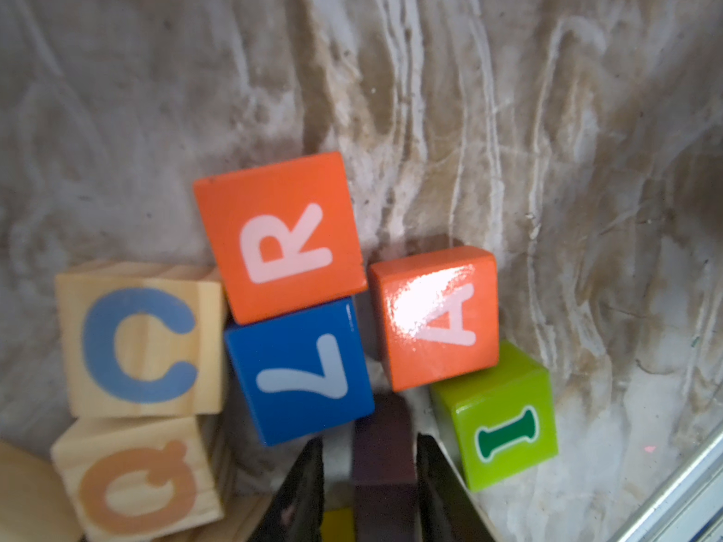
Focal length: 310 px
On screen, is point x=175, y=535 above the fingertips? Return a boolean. False.
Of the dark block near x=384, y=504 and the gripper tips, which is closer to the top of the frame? The gripper tips are nearer the top of the frame than the dark block near x=384, y=504.
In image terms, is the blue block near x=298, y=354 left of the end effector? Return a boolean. true
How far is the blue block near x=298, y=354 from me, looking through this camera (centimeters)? It's 7.2 cm away.
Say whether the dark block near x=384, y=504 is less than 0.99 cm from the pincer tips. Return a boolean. false
